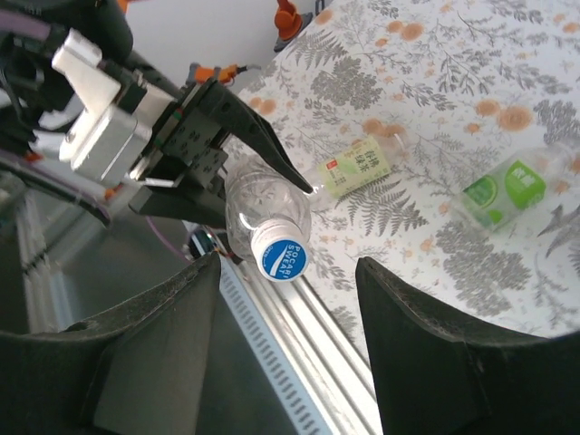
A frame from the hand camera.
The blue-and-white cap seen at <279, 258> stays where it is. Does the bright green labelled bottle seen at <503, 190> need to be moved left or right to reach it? left
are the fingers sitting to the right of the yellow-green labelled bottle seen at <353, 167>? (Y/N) N.
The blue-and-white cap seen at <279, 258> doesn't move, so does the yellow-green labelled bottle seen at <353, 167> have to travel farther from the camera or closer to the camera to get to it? closer
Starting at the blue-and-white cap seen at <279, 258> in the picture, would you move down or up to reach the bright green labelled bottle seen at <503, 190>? up
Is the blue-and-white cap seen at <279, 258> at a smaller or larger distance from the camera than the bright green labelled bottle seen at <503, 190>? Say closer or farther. closer
